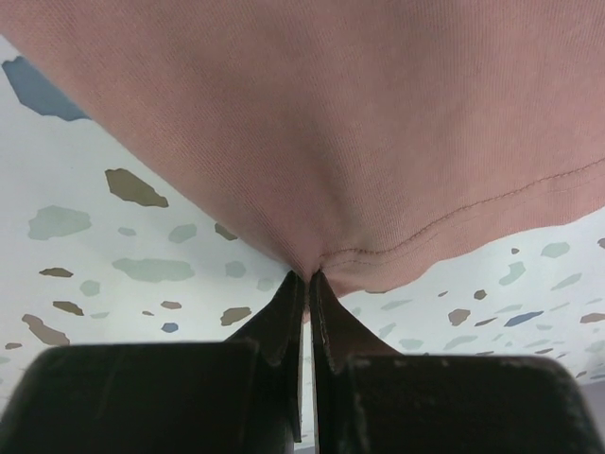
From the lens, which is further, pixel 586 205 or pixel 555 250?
pixel 555 250

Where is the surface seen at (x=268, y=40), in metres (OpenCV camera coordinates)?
(-0.009, -0.042, 0.081)

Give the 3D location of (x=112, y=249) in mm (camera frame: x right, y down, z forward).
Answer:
(-67, 6, 126)

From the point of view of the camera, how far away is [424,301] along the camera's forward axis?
0.182 meters

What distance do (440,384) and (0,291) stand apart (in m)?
0.165

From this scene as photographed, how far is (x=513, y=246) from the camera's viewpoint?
0.155 meters

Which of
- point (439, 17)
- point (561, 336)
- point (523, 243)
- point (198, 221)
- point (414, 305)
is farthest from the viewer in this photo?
point (561, 336)

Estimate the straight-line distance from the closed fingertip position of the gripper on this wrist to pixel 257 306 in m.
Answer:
0.032

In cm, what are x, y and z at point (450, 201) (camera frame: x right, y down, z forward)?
(4.9, -1.1, 12.9)

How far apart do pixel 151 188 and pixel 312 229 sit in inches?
2.08

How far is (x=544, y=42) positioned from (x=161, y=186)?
0.353 feet

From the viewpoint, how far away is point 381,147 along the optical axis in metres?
0.107

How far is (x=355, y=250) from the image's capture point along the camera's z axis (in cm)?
14.0

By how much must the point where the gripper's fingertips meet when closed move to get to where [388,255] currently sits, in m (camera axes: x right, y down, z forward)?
(0.031, -0.009, -0.006)

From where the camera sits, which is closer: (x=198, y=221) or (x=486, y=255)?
(x=198, y=221)

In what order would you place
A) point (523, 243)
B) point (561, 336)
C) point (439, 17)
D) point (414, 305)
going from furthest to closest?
point (561, 336), point (414, 305), point (523, 243), point (439, 17)

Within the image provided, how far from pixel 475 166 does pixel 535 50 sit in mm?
36

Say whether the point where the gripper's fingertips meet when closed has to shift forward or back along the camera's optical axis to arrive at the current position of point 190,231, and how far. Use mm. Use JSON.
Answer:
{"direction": "back", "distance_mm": 25}

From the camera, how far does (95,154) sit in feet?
0.319

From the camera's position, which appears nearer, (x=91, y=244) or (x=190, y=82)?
(x=190, y=82)

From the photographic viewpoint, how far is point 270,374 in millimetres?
45

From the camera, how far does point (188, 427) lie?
0.097 ft

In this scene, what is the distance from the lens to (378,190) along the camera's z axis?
0.391 feet

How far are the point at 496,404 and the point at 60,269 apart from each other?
14.5 centimetres

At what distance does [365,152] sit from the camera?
0.108m

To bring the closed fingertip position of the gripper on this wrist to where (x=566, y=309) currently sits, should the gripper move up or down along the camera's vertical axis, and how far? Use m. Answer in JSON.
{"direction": "down", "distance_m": 0.026}

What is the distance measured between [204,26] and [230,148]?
3.1 centimetres
